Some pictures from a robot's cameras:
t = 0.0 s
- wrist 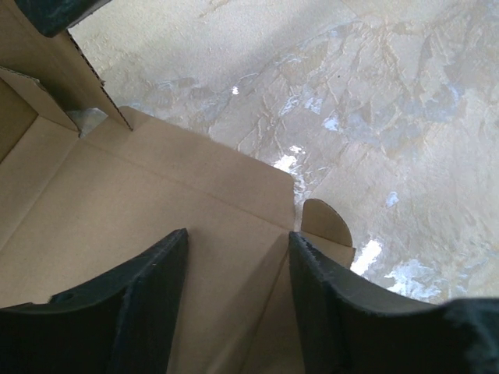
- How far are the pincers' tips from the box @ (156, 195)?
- 0.050 meters
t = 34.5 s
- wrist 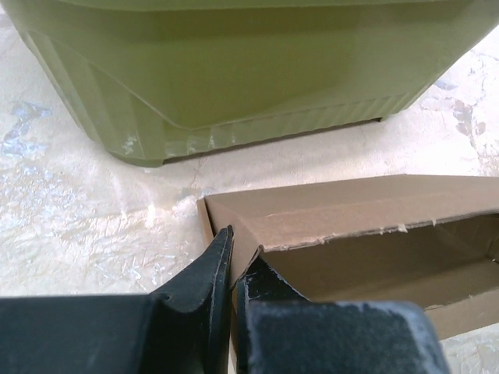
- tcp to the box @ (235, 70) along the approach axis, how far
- 0.081 meters
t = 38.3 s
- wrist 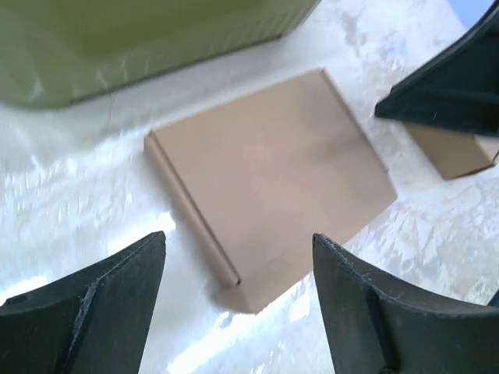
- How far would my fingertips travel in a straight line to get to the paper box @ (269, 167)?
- 0.120 meters
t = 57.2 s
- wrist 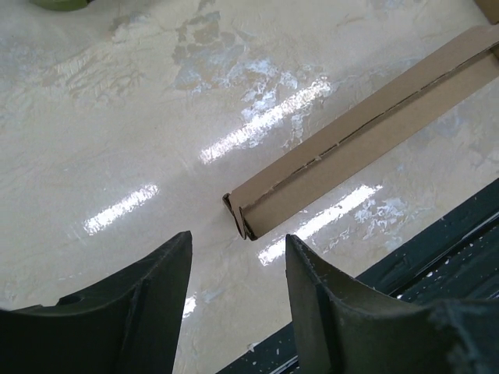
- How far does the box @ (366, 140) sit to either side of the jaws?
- 0.076 meters right
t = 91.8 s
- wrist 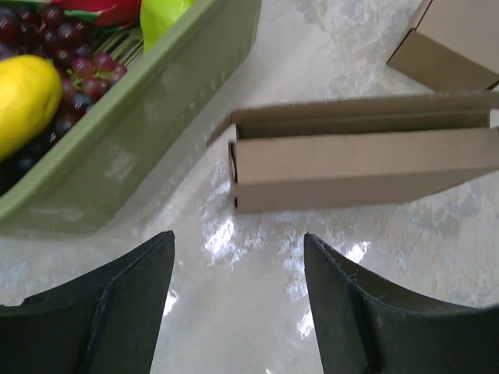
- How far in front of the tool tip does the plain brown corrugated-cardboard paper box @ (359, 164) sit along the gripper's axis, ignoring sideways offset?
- 0.067 meters
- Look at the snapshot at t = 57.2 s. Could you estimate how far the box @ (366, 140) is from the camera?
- 0.182 meters
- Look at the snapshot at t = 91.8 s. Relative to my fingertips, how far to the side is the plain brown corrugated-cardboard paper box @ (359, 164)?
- 0.079 meters right
